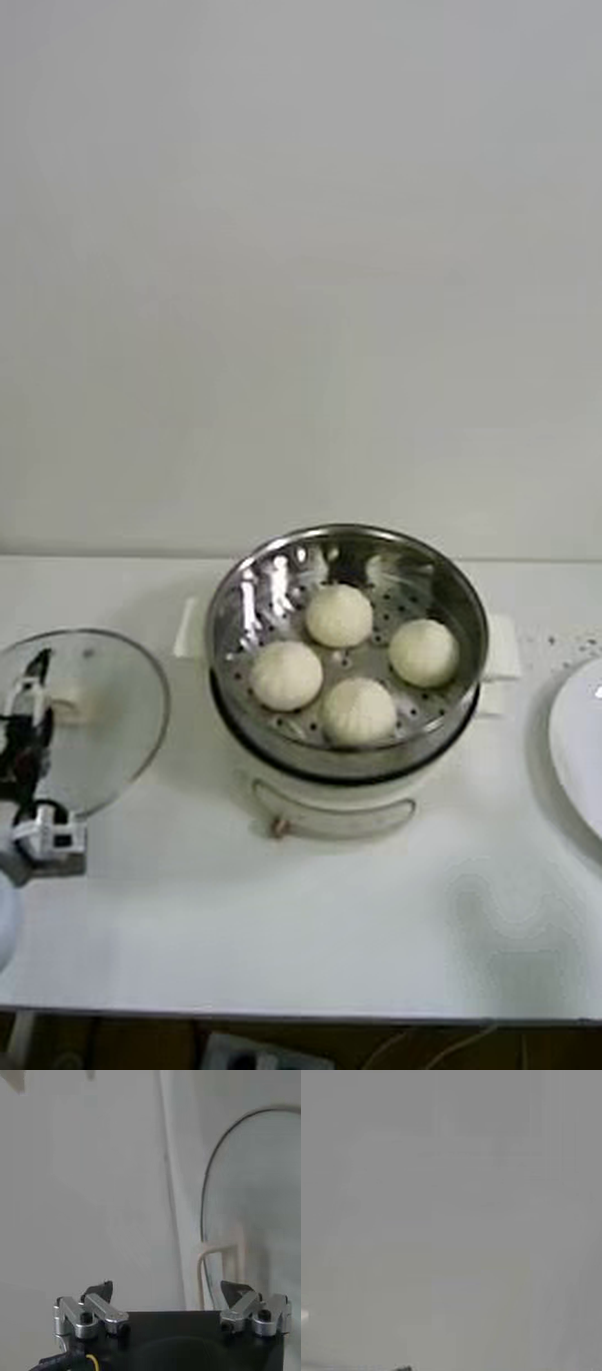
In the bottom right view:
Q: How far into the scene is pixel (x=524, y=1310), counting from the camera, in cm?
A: 61.7cm
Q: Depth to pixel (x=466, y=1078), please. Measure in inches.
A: 23.6in
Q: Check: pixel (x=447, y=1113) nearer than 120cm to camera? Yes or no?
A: Yes
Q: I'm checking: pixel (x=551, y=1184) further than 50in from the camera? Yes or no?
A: No
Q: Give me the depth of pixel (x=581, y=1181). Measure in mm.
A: 577mm
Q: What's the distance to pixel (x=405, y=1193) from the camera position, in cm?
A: 63.6cm
